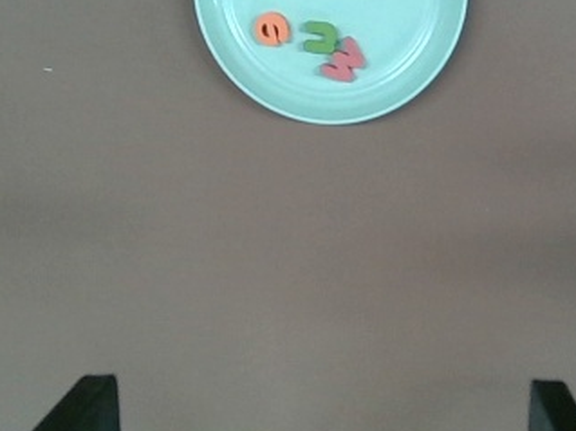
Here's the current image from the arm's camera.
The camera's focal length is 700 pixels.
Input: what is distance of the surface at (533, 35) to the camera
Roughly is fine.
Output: About 51 centimetres.
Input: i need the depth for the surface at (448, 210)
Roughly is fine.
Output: About 57 centimetres.
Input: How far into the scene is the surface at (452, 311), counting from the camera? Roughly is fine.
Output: About 60 centimetres.
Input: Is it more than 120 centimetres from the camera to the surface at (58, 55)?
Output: No.
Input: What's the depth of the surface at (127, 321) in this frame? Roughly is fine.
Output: About 64 centimetres.
